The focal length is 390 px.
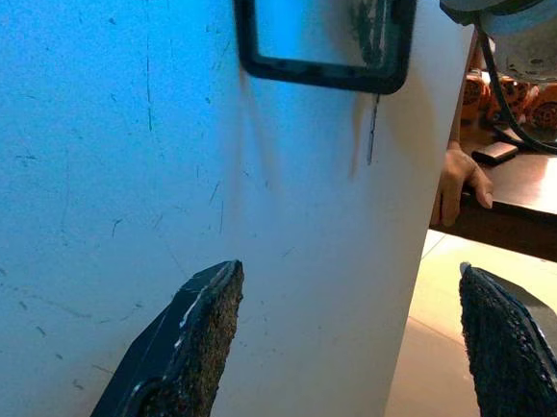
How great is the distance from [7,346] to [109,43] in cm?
8.6

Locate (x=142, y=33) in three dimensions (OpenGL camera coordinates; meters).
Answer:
(-0.039, 0.051, -0.115)

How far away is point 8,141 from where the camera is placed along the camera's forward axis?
9.5 cm

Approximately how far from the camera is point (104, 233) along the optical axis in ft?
0.398

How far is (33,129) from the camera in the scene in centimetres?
9.9

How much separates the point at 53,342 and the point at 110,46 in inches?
3.41

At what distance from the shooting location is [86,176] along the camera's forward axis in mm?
112

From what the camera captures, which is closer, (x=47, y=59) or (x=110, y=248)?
(x=47, y=59)

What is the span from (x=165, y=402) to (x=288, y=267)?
157 millimetres

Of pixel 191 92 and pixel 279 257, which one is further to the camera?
pixel 279 257

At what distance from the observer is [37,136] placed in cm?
10.0

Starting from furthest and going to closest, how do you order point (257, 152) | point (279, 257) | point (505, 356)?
point (279, 257) > point (257, 152) > point (505, 356)

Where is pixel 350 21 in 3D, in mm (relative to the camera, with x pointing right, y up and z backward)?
(35, 90, -188)

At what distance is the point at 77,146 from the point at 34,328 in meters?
0.052

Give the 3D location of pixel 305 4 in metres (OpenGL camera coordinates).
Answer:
(0.011, 0.085, -0.163)

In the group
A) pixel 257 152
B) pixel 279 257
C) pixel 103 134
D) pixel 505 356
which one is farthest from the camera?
pixel 279 257

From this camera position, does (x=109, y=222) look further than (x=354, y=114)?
No

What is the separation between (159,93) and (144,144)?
0.055 ft

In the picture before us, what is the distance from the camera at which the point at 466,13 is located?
0.589 feet

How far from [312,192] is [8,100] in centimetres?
15.1

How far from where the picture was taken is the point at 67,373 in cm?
12.2

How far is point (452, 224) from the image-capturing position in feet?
1.821

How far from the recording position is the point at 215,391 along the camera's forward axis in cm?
9.3
